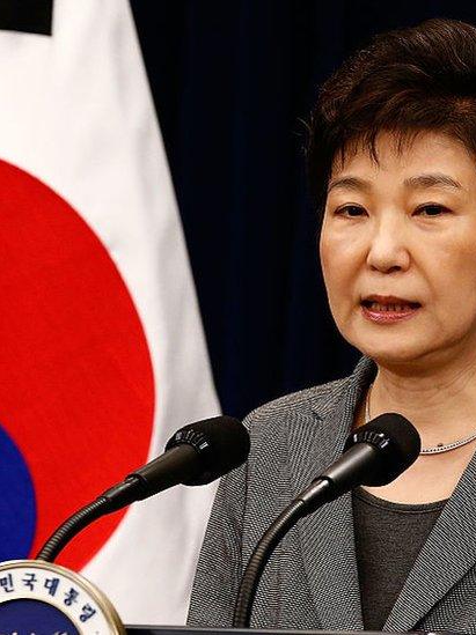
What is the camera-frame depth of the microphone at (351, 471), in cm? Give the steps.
Opposite edges: (232, 618), (419, 434)
Actual size parallel to the image plane ≈ 17.2 cm
Size in pixels = √((419 - 232)² + (618 - 434)²) = 262 px
Focal length ≈ 7660 px
Depth = focal length · actual size / size in pixels = 7660 · 17.2 / 262 = 502.9 cm
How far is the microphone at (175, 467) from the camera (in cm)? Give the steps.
Opposite edges: (38, 552), (250, 444)
Actual size parallel to the image plane ≈ 15.6 cm
Size in pixels = √((250 - 38)² + (552 - 444)²) = 238 px
Depth = focal length · actual size / size in pixels = 7660 · 15.6 / 238 = 502.1 cm
